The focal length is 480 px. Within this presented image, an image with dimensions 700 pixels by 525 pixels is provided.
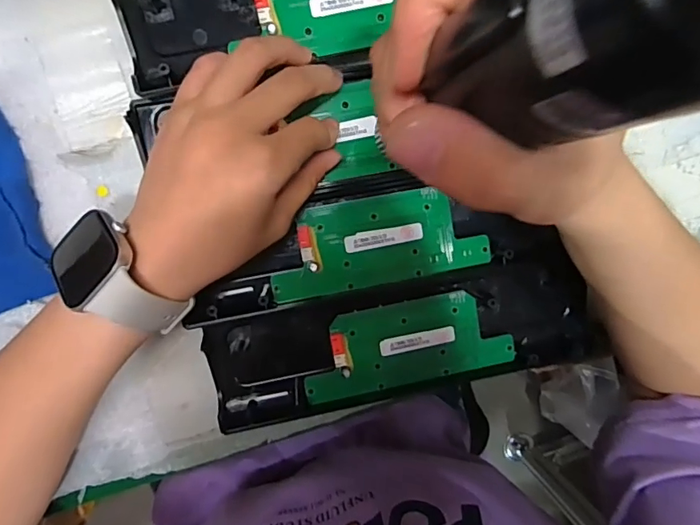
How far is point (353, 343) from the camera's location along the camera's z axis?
0.306 m

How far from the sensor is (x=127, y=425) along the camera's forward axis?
30.4cm

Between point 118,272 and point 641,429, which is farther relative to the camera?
point 641,429

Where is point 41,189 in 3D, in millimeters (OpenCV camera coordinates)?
(-182, -43, 285)

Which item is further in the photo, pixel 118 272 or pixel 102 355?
pixel 102 355

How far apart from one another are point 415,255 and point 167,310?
14.9 cm

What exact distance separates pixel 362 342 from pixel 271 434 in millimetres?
90

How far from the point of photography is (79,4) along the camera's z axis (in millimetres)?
278

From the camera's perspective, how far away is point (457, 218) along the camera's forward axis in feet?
0.991

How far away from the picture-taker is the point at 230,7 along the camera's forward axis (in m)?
0.282

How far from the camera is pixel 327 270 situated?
0.298 m

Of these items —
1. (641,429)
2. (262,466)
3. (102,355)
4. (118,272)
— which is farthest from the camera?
(262,466)

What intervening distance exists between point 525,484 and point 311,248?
1.121 m

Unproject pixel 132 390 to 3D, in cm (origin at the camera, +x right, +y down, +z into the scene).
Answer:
(-13.6, 8.0, 30.1)

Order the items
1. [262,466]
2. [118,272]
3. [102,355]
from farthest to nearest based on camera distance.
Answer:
[262,466] → [102,355] → [118,272]

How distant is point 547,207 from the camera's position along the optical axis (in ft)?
0.416

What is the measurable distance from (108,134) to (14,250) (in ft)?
0.283

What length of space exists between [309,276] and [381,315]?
2.06 inches

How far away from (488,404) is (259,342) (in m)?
1.062

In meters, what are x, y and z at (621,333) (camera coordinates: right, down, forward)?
(0.150, 0.039, 0.266)

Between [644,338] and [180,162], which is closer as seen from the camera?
[180,162]

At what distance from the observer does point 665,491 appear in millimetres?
246

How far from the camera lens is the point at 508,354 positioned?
0.320 m
